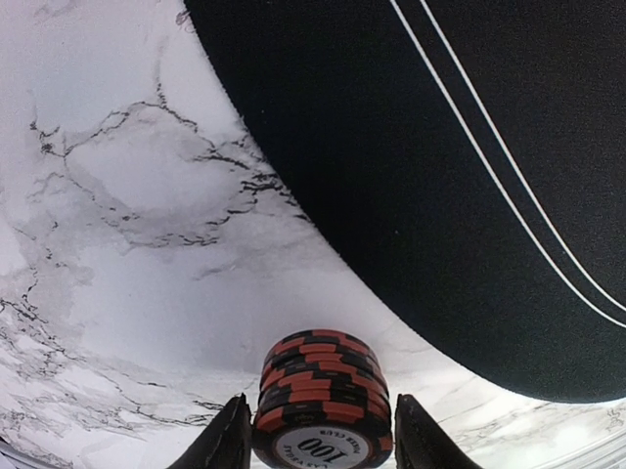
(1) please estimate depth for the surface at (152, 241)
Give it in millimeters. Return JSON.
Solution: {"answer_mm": 90}
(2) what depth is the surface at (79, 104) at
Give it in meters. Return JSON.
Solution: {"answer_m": 0.074}
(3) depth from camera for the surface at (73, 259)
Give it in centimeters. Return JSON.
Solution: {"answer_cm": 9.4}
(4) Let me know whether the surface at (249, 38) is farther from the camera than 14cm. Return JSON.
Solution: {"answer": false}
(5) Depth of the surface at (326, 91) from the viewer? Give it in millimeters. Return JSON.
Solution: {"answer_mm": 72}
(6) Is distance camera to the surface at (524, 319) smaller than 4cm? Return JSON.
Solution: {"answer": false}
